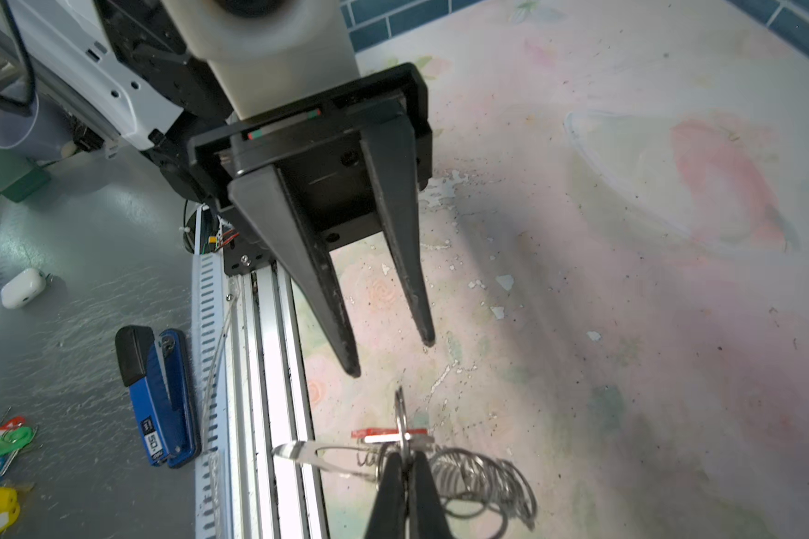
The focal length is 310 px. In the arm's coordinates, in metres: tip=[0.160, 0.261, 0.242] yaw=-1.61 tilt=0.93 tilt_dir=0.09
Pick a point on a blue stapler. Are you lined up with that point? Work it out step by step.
Blue stapler: pixel (158, 398)
Going straight down, the gripper lands at: (440, 455)
Gap right in the image ≈ -0.298 m
Gap up in the image ≈ 0.046 m
Image right, in the arm's axes = (cos(yaw), sin(yaw)) = (cos(-1.61), sin(-1.61)) = (-0.039, -0.999)
Image up, in the arm's axes = (-sin(yaw), cos(yaw)) = (0.999, -0.039)
Move = gap right · image right + gap up · image up = -0.298 · (-0.039, -0.999) + 0.046 · (0.999, -0.039) = (0.058, 0.296) m
Goal = tip + move = (0.160, 0.261) + (0.058, 0.296) = (0.218, 0.557) m
Length of the move = √(0.058² + 0.296²) = 0.302 m
Lined up (within 0.02 m)? 0.302 ≥ 0.02, so no
